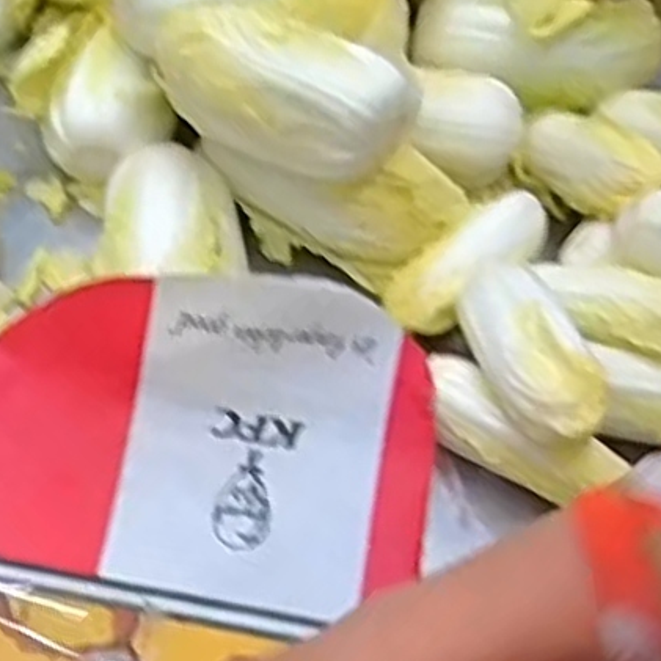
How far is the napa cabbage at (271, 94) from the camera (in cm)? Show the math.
Endpoints: (157, 36), (405, 136)
True span ≈ 14.7 cm
Apparent span = √((405 − 157)² + (136 − 36)²) = 267 px
Focal length ≈ 1090 px
Depth = focal length × true span ÷ apparent span = 1090 × 14.7 ÷ 267 = 60.0 cm
